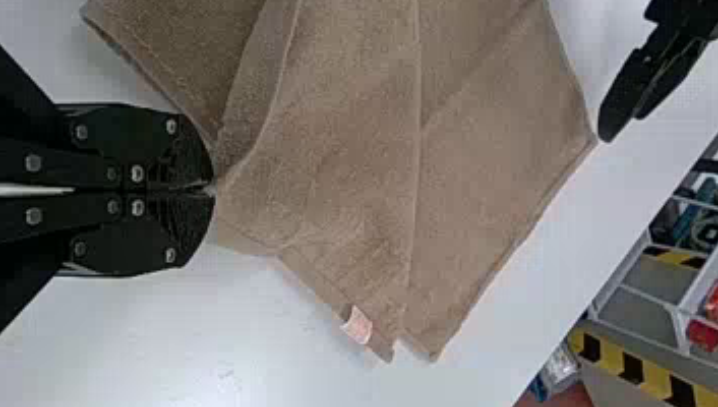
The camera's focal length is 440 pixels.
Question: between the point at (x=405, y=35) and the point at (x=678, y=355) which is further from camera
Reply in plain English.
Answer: the point at (x=678, y=355)

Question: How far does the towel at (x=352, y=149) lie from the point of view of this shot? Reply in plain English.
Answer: I'd estimate 34.7 cm.

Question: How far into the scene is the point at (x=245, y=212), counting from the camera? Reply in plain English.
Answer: Around 31.0 cm.

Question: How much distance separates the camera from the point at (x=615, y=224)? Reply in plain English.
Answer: 59.3 cm from the camera.

